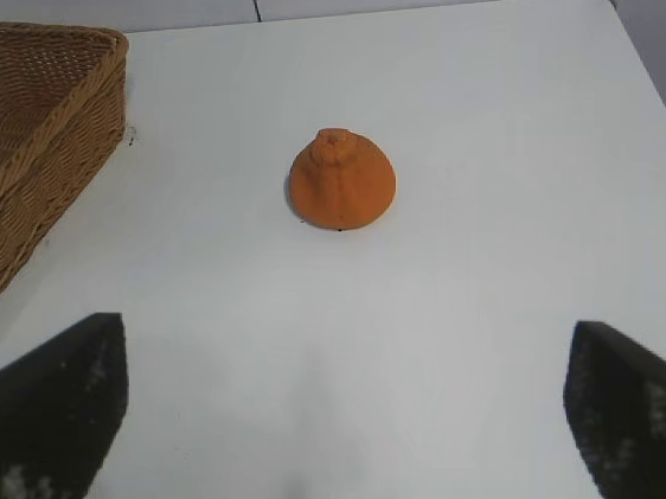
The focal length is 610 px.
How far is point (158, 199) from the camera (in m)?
0.564
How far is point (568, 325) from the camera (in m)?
0.439
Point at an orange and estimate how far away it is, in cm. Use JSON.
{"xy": [341, 179], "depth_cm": 49.9}
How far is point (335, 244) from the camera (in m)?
0.509
